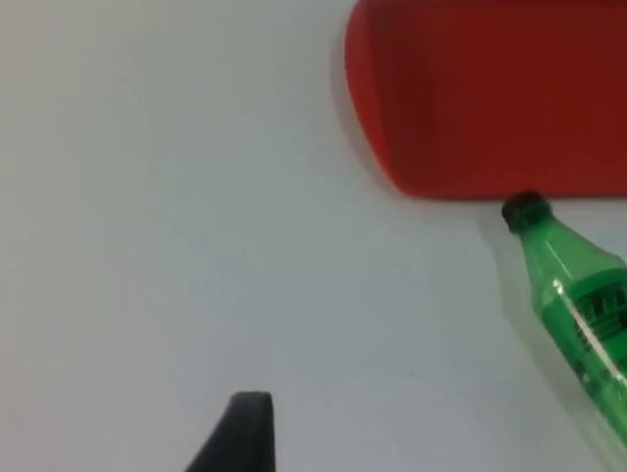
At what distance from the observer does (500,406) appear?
1.555 feet

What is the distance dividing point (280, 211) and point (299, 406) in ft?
0.505

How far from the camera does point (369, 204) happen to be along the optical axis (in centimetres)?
57.0

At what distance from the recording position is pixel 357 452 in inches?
17.71

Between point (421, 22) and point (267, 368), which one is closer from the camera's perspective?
point (267, 368)

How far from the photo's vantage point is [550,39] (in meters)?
0.702

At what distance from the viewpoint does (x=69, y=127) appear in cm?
60.3

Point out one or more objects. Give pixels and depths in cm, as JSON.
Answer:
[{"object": "tray", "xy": [532, 89], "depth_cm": 65.7}]

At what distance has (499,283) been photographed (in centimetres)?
53.1

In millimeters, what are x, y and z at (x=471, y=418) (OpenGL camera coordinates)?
(94, -108, -468)

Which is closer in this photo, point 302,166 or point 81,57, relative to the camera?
point 302,166

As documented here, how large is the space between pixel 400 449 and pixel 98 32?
44.7 centimetres

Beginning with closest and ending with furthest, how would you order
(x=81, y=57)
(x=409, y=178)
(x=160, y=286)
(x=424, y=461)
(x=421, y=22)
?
1. (x=424, y=461)
2. (x=160, y=286)
3. (x=409, y=178)
4. (x=81, y=57)
5. (x=421, y=22)

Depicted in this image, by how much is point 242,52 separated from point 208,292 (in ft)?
0.830

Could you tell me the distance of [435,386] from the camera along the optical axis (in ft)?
1.574

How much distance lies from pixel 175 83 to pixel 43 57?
0.116 m

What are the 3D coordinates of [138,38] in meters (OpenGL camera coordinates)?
(-0.153, 0.172, -0.678)

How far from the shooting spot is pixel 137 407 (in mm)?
459
